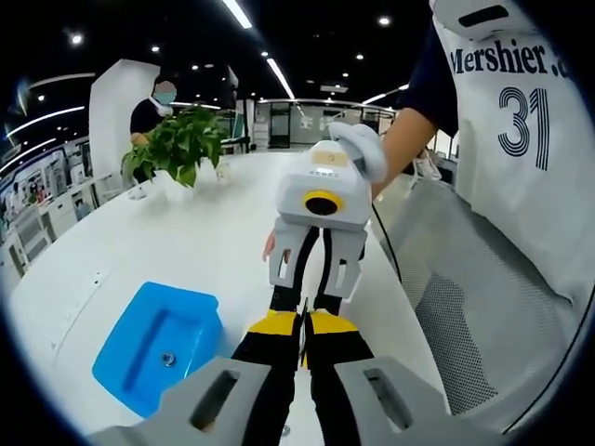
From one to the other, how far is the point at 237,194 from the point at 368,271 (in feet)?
1.694

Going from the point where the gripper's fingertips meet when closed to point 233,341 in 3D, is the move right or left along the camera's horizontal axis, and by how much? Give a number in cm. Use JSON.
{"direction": "left", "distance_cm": 8.5}

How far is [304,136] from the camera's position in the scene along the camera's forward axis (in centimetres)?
561.2

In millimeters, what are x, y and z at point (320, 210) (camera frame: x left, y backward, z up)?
(-14, -145, 10)

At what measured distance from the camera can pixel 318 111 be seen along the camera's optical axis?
17.380 feet

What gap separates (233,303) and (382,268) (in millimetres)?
257

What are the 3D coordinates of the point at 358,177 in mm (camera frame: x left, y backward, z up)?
(-41, -134, 34)

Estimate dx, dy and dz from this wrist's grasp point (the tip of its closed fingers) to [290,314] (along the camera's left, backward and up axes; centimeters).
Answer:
(1.0, 0.9, 0.5)

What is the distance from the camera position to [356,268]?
0.537 feet

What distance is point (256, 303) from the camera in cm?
25.8

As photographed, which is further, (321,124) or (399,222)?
(321,124)

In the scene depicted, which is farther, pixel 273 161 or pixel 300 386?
pixel 273 161

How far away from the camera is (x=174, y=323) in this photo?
201mm

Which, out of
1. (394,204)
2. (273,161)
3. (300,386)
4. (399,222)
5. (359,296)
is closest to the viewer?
(300,386)

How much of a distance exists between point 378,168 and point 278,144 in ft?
20.050

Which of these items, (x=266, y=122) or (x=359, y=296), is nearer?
(x=359, y=296)

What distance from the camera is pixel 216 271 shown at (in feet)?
1.019

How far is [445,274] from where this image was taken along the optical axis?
10.06 inches

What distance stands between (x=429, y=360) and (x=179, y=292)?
1.058ft

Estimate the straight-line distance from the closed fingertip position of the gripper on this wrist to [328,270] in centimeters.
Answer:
5.6

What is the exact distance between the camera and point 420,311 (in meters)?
0.254

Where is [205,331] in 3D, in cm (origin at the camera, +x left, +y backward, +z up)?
(10.0, -16.7, -11.3)

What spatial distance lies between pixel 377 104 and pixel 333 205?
258.77 inches

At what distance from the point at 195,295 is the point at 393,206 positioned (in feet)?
9.494

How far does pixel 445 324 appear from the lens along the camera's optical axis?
0.655 ft

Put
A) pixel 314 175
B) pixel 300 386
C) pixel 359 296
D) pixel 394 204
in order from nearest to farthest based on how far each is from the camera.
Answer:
pixel 314 175 → pixel 300 386 → pixel 359 296 → pixel 394 204

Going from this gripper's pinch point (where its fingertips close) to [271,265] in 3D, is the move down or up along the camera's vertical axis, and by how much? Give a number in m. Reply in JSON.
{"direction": "up", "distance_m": 0.022}
